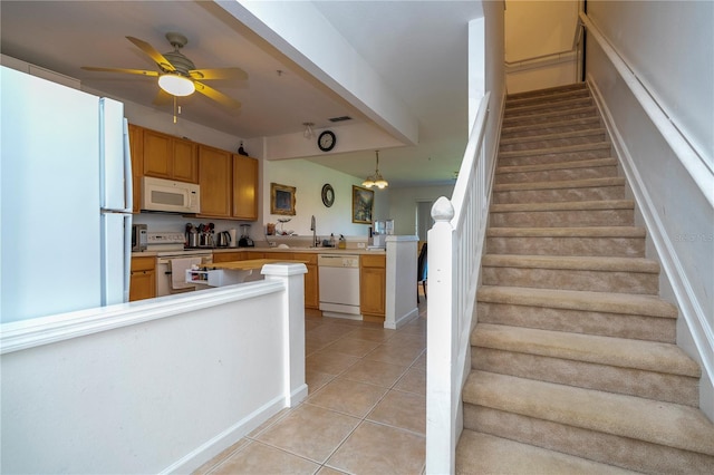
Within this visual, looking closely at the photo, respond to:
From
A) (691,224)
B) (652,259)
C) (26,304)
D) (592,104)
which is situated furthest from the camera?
(592,104)

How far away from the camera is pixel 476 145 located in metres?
1.83

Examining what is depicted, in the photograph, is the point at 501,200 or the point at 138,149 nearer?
the point at 501,200

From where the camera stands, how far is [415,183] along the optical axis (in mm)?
9367

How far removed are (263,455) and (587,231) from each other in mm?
2285

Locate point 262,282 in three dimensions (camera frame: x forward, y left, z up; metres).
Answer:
(1.91, 0.55, -0.26)

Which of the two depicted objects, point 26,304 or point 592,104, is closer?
point 26,304

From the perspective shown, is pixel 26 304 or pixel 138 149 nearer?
pixel 26 304

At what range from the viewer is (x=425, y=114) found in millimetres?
4344

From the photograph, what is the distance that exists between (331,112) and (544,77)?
12.3 feet

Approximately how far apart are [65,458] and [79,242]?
0.71 m

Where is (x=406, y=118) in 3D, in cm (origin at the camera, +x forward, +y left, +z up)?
(412, -62, 149)

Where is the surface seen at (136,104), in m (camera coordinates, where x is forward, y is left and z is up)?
(3.95, 2.64, 1.60)

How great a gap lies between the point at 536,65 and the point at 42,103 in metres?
6.39

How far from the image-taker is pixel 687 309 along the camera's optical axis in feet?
4.99

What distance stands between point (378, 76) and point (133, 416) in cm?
324

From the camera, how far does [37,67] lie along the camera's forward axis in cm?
293

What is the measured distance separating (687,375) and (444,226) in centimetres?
125

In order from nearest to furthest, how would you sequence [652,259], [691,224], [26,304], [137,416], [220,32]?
[26,304], [137,416], [691,224], [652,259], [220,32]

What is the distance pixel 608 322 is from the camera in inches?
67.6

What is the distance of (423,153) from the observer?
244 inches

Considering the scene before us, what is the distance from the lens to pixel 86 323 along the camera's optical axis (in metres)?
1.10

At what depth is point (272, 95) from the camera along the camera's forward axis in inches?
147
